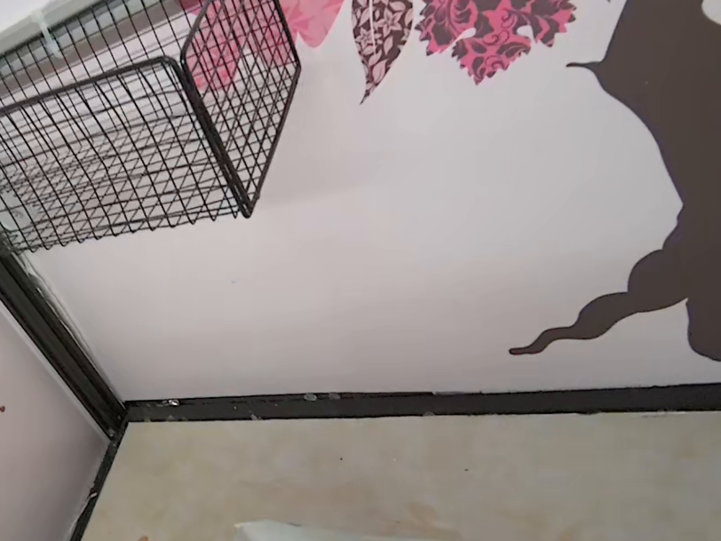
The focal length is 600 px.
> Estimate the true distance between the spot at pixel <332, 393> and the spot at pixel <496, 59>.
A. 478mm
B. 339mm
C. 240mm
B.
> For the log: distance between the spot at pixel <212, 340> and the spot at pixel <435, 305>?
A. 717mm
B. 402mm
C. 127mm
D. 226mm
D.
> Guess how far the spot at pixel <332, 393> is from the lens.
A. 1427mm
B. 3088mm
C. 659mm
C.
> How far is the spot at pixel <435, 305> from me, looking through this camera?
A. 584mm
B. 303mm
A.
